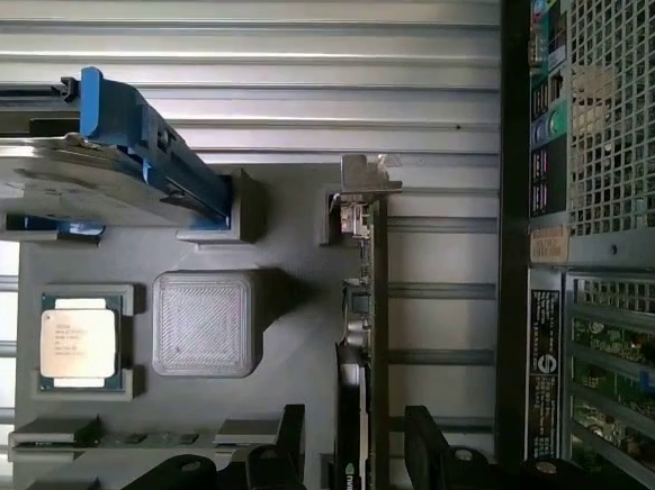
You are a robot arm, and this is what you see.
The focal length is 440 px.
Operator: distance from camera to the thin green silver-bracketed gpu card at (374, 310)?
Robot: about 184 millimetres
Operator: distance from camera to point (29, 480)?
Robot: about 250 millimetres
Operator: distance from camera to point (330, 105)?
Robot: about 273 millimetres
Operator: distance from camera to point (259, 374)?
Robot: about 257 millimetres
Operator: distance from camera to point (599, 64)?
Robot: about 188 millimetres
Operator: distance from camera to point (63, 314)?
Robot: about 243 millimetres
